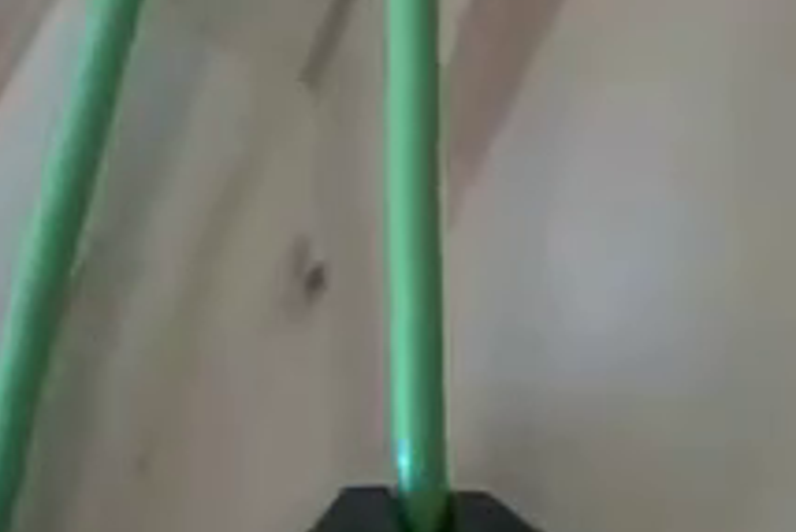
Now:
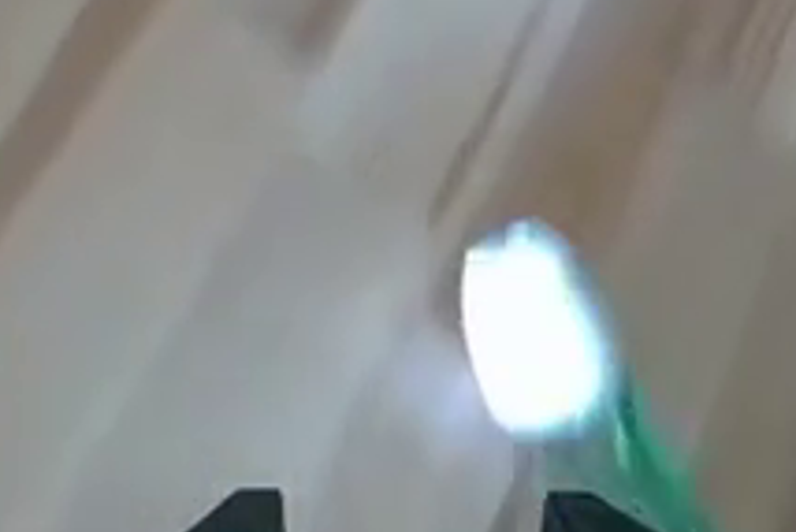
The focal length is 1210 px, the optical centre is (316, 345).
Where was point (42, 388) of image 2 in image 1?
[714, 293]
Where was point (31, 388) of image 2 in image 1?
[689, 294]
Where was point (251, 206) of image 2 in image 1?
out of view
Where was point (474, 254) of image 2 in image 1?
out of view
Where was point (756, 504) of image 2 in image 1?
out of view
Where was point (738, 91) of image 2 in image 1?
out of view
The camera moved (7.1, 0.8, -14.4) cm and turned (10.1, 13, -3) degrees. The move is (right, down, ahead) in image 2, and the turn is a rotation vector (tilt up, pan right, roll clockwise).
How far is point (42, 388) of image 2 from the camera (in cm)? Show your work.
Same point in image 1: (714, 293)
Lens distortion: small
Without the rotation = (714, 293) rotated by (-10.1, -13, 3) degrees = (425, 519)
Disparity in x = 425 - 42 = 383 px
Pixels from centre = 425 - 316 = 109 px
Depth = (focal length · move right - pixels from centre · move ahead) / disparity = (1210 · 7.1 - 109 · (-14.4)) / 383 = (8591 - (-1569.6)) / 383 = 10160.6 / 383 = 26.5 cm
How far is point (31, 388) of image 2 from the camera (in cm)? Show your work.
Same point in image 1: (689, 294)
Lens distortion: small
Without the rotation = (689, 294) rotated by (-10.1, -13, 3) degrees = (401, 519)
Disparity in x = 401 - 31 = 370 px
Pixels from centre = 401 - 316 = 85 px
Depth = (focal length · move right - pixels from centre · move ahead) / disparity = (1210 · 7.1 - 85 · (-14.4)) / 370 = (8591 - (-1224)) / 370 = 9815 / 370 = 26.5 cm
